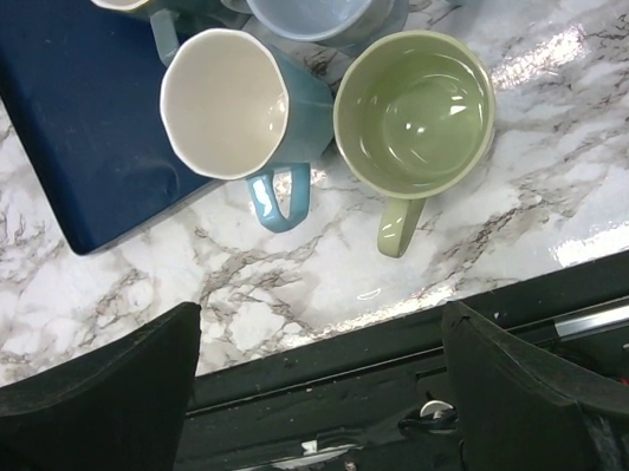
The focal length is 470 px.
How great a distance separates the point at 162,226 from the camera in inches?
17.07

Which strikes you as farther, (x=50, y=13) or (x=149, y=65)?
(x=50, y=13)

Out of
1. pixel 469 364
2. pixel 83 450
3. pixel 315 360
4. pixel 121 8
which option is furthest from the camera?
pixel 315 360

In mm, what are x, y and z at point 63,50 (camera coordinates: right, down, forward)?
(-232, -171, 444)

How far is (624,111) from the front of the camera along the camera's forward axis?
0.282 m

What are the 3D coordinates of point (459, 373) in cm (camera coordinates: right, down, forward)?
(3.9, 3.8, 12.3)

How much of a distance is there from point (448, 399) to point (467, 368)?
25.8cm

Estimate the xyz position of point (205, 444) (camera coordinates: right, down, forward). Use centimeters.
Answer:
(-10.8, 20.8, 45.8)

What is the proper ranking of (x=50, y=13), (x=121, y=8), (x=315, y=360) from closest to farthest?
1. (x=121, y=8)
2. (x=315, y=360)
3. (x=50, y=13)

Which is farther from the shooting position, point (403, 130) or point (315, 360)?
point (315, 360)

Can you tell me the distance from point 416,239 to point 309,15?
17.0 centimetres

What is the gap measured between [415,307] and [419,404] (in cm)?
8.0

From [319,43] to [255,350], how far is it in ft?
0.877

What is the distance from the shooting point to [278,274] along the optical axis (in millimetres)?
395

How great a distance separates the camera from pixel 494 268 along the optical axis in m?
0.327

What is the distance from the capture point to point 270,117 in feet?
1.044

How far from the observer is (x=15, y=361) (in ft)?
1.794

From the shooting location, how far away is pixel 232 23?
343 millimetres

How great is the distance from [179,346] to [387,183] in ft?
0.589

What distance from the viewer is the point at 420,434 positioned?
1.201ft

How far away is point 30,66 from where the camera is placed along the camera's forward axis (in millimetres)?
462

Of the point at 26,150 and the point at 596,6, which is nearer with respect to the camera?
the point at 596,6

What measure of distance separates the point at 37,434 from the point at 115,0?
0.283 m
